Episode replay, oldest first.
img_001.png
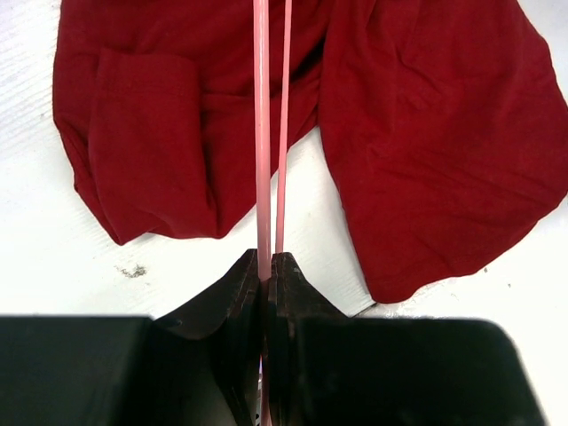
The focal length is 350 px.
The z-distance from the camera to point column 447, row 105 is 28 centimetres.
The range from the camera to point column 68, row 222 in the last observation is 25 centimetres.
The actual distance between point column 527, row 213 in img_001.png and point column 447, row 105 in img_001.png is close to 12 centimetres.
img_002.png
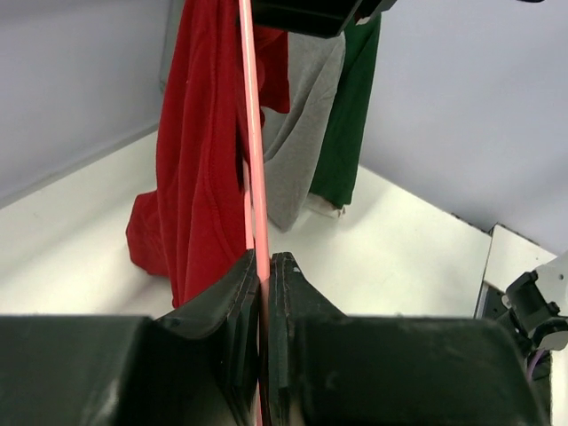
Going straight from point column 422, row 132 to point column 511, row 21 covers 23 centimetres.
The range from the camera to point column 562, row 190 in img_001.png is 30 centimetres.
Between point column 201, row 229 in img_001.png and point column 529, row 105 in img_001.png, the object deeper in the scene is point column 529, row 105 in img_001.png.
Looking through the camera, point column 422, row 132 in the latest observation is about 73 centimetres away.
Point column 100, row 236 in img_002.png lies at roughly 53 centimetres from the camera.
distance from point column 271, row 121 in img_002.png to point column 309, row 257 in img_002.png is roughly 23 centimetres
